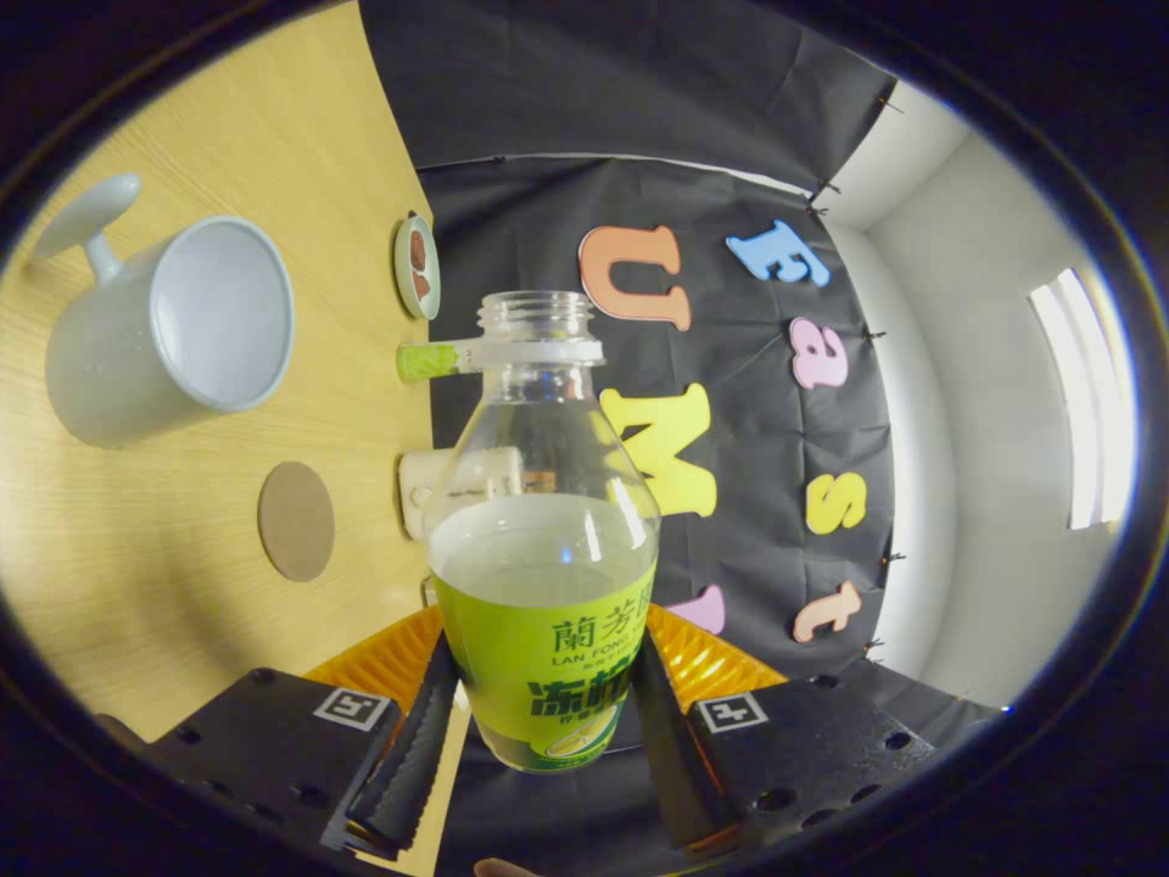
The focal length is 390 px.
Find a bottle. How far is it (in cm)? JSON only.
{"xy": [543, 513], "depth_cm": 8.5}
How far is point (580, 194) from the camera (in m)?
0.787
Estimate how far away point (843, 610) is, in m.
0.832
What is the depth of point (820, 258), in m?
0.877
